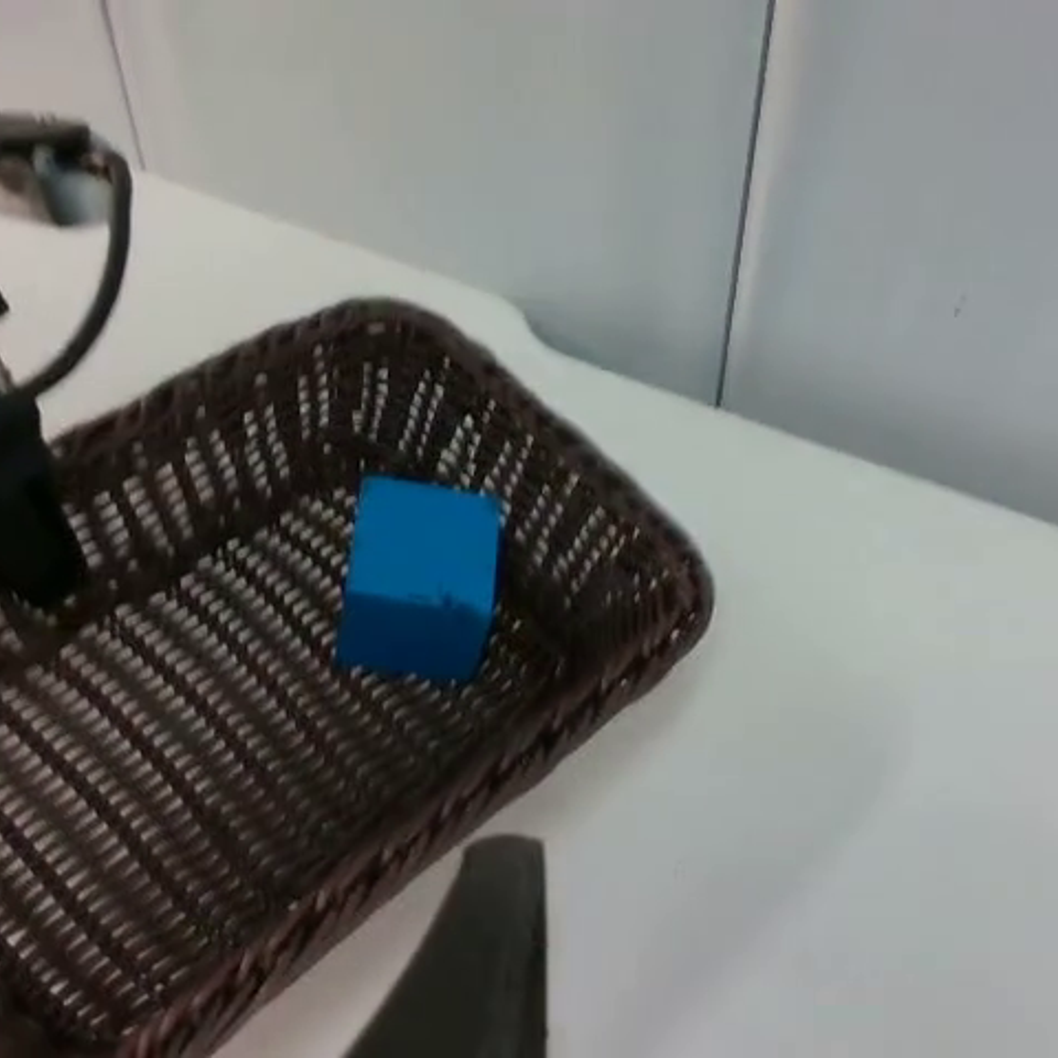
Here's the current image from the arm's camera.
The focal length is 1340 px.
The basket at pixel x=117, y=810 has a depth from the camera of 520 mm.
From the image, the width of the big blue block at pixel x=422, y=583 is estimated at 59 mm.
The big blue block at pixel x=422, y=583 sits 537 mm from the camera.
